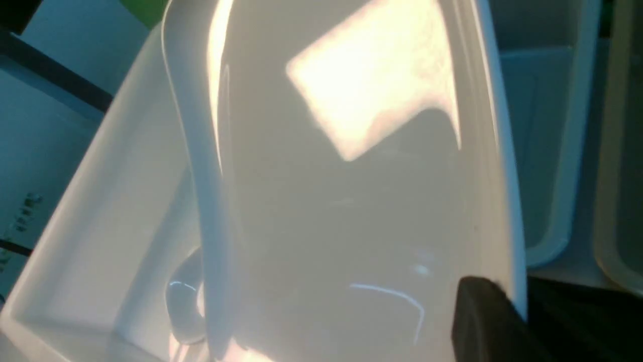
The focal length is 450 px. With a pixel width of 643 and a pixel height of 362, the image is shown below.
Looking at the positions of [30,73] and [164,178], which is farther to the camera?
[30,73]

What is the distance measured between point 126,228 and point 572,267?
61.0 cm

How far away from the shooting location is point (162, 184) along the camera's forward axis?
741 mm

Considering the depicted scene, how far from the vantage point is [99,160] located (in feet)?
2.195

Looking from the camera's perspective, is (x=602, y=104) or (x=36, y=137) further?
(x=36, y=137)

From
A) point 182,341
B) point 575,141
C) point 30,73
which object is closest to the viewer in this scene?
point 575,141

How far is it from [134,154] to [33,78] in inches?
42.32

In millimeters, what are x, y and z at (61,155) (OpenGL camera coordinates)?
(-1004, 125, -1704)

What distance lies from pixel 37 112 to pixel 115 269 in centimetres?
124.6

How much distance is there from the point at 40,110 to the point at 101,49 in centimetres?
31.2

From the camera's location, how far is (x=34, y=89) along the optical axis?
5.350 ft

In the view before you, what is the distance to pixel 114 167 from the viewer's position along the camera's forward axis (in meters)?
0.685

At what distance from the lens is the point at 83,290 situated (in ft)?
2.196

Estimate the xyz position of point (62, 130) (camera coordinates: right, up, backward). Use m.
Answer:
(-0.995, 0.218, -1.698)

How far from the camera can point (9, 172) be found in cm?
159.2

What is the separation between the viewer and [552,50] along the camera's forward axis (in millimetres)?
475

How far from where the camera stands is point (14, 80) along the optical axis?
1577 mm
